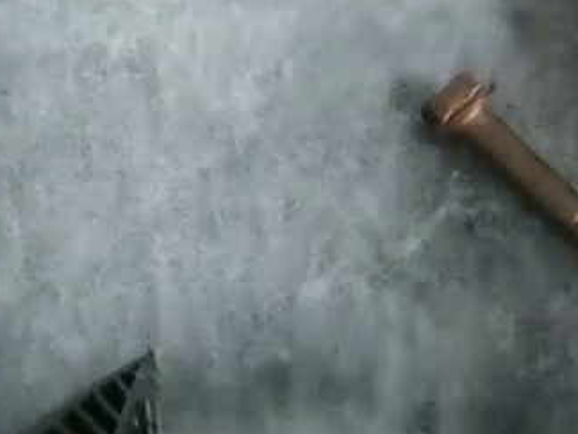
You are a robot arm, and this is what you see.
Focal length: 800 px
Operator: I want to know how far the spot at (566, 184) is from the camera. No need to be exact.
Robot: Roughly 21 centimeters from the viewpoint.
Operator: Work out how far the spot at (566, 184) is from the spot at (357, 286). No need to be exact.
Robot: approx 6 centimeters
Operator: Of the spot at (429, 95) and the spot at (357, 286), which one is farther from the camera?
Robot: The more distant is the spot at (429, 95).
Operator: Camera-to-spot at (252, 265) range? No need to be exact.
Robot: Close to 19 centimeters.
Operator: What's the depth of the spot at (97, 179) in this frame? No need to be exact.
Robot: The depth is 19 centimeters.
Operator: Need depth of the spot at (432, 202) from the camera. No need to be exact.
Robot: Its depth is about 21 centimeters.
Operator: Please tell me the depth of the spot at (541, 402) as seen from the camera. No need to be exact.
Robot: Maybe 19 centimeters.
